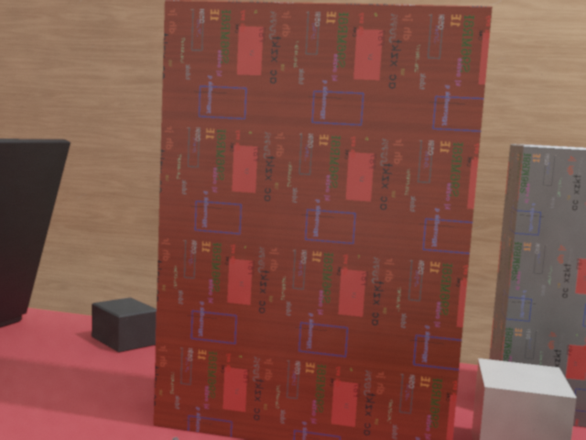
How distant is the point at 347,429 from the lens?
43.1 cm

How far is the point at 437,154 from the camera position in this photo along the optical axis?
0.40 m

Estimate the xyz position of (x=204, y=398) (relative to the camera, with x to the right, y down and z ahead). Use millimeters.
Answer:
(-60, 120, 448)

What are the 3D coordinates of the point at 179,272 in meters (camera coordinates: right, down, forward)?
(-0.076, 0.035, 0.440)

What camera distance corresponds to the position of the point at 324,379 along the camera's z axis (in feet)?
1.41

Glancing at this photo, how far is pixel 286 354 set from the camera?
1.420ft

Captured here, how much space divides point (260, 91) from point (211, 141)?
0.04 metres

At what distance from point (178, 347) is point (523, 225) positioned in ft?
0.85

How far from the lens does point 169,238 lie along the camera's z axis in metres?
0.44

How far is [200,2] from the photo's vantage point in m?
0.41

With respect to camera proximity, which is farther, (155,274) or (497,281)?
(155,274)

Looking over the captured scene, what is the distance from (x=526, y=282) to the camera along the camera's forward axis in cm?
48.7

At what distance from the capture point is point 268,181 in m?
0.42

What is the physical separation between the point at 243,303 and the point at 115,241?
55.9cm

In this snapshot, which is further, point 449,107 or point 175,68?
point 175,68

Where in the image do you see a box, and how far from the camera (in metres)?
(316, 216), 0.418 metres

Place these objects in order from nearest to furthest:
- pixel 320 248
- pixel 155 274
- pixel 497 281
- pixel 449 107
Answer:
pixel 449 107, pixel 320 248, pixel 497 281, pixel 155 274

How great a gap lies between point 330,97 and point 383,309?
13.6 cm
